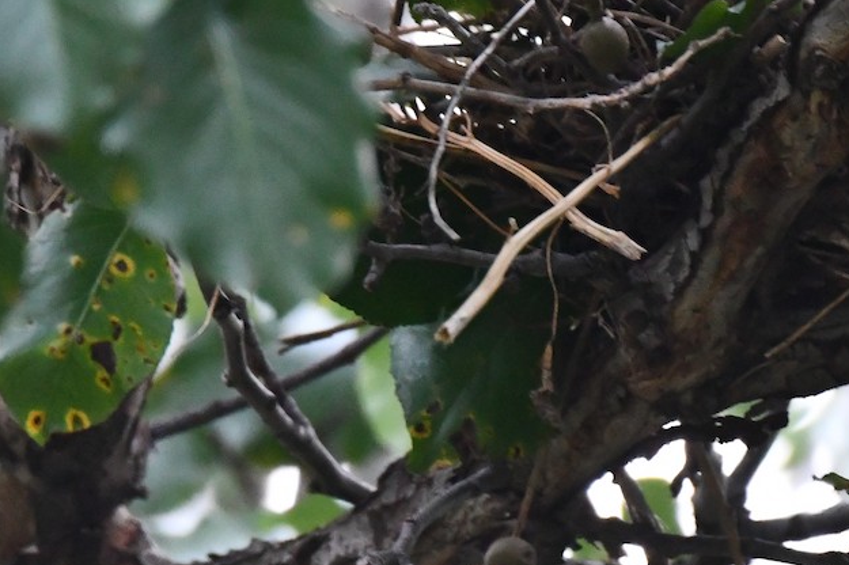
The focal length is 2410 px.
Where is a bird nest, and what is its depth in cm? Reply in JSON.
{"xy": [616, 105], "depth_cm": 69.8}
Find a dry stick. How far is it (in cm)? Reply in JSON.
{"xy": [541, 102], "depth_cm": 69.4}
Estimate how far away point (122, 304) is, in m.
0.73
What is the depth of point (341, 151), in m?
0.49
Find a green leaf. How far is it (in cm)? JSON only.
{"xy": [243, 129], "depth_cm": 49.5}
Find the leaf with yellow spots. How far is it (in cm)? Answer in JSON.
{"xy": [84, 322], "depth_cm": 72.7}
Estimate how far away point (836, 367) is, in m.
0.72
